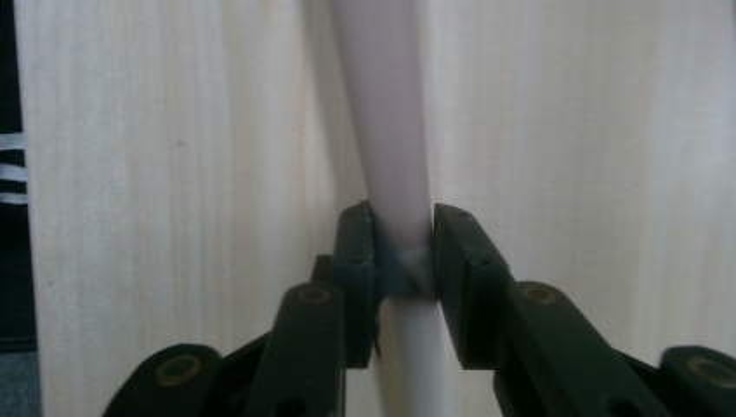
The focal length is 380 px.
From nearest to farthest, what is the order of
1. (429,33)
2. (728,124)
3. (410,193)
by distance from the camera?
(410,193)
(429,33)
(728,124)

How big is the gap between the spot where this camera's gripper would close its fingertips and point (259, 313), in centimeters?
4.9

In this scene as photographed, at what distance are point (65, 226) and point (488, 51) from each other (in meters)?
0.13

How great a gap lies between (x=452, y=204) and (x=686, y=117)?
8.9 centimetres

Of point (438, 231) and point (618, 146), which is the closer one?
point (438, 231)

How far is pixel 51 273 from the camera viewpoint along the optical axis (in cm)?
10.4

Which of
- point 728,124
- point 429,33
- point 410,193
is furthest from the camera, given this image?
point 728,124

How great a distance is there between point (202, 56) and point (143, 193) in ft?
0.14

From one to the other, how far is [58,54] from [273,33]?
0.06 meters

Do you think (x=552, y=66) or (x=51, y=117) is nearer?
(x=51, y=117)

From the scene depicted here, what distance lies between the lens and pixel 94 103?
0.10 meters

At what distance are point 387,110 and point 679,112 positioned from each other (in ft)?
0.36

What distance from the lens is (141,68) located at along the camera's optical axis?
0.333ft

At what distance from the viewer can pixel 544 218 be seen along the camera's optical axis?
0.13m

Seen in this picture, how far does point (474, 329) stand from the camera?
2.91 inches

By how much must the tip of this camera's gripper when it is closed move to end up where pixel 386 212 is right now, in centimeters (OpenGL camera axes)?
(-0.4, 0.5, 2.0)

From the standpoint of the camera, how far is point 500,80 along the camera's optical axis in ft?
0.39

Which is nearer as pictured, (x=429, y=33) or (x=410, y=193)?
(x=410, y=193)

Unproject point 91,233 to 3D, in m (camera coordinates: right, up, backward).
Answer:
(-0.077, -0.007, -0.104)

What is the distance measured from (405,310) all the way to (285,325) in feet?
0.14

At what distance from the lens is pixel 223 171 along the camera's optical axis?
4.25 inches

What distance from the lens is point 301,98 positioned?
109 millimetres

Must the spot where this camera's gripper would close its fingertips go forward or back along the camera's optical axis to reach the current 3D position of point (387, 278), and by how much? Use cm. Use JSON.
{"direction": "back", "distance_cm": 1.7}

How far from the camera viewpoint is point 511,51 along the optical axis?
117 millimetres

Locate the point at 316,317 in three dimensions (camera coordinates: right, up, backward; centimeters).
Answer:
(-0.8, -1.8, -6.3)

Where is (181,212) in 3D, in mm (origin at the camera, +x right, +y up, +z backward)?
(-53, -1, -108)

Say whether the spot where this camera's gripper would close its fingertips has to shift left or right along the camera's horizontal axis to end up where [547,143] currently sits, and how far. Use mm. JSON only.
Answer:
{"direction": "right", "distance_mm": 50}
